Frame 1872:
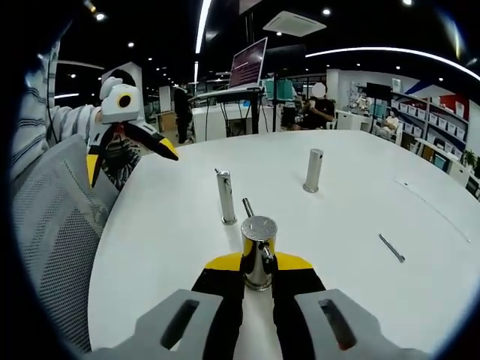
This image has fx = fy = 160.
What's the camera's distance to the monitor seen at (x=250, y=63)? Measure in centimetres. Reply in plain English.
Somewhere near 55.7 cm.
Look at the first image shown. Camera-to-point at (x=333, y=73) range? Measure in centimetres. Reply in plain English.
Estimated at 416.7 cm.
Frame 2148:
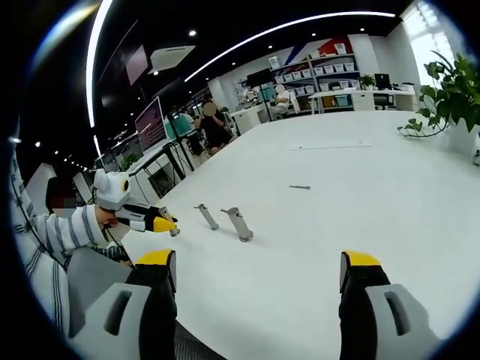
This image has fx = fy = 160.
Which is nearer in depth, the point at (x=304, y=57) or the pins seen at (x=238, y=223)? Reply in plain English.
Going with the pins seen at (x=238, y=223).
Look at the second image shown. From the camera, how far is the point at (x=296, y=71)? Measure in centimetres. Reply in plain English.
It's about 411.2 cm away.
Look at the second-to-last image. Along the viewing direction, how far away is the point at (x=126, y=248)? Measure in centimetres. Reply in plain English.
I'd estimate 13.6 cm.
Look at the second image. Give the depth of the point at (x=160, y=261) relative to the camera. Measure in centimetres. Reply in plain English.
I'd say 11.1 cm.
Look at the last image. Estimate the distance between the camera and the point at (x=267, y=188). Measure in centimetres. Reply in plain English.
Estimated at 38.9 cm.
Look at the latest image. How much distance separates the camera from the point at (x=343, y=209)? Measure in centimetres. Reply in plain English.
Around 24.7 cm.
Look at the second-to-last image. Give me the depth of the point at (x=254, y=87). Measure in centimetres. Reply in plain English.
That's 51.3 cm.
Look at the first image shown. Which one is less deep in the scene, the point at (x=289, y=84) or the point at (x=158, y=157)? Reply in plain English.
The point at (x=158, y=157) is closer.
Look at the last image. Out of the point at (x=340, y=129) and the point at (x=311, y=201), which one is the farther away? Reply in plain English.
That would be the point at (x=340, y=129).
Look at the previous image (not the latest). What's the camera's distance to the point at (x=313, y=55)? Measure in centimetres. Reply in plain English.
Close to 364.7 cm.
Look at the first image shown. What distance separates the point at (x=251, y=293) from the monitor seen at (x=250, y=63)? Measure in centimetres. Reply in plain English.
They're about 76.5 cm apart.
